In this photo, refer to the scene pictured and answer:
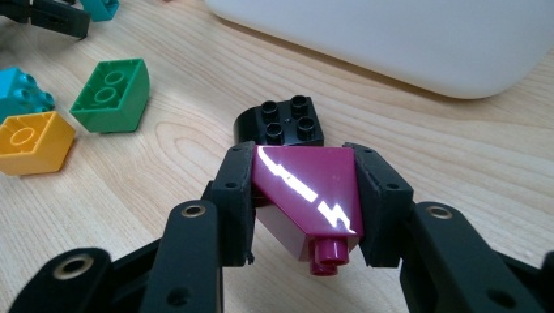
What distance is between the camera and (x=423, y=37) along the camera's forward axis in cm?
14.4

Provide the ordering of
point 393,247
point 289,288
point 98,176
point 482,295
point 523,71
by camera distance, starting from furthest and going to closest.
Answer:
point 98,176 → point 523,71 → point 289,288 → point 393,247 → point 482,295

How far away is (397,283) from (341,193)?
0.193ft

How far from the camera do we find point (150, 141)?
0.177 meters

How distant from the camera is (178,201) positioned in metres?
0.150

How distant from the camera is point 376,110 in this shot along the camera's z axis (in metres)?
0.172

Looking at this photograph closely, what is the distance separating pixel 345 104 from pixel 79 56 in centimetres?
23.1

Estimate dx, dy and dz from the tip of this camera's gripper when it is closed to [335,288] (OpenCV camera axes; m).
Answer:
(0.016, 0.049, 0.006)

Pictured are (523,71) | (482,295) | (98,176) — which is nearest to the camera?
(482,295)

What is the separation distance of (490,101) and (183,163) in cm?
18.4

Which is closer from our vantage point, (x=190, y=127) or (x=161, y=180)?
(x=161, y=180)

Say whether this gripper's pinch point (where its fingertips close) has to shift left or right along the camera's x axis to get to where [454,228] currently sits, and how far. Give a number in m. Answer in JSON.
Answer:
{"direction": "right", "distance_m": 0.032}

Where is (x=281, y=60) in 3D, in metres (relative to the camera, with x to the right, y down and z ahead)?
(0.004, -0.071, 0.209)

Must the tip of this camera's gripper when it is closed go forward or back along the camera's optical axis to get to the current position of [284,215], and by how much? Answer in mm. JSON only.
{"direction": "back", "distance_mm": 27}

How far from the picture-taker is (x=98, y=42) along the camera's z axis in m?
0.253

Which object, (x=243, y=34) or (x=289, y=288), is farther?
(x=243, y=34)

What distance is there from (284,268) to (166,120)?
4.77 inches

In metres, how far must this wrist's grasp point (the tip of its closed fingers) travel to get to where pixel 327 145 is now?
0.054

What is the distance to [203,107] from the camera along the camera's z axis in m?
0.190

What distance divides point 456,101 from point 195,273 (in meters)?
0.178

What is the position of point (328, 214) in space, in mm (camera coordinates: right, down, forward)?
(15, 17, 83)

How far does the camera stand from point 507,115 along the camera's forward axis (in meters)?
0.159

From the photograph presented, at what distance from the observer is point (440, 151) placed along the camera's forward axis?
0.150 meters

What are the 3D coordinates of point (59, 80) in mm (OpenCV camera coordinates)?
(-175, -61, 227)

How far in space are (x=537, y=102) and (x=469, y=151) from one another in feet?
0.190

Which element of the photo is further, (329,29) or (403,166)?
(329,29)

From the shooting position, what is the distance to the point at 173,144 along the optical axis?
0.174m
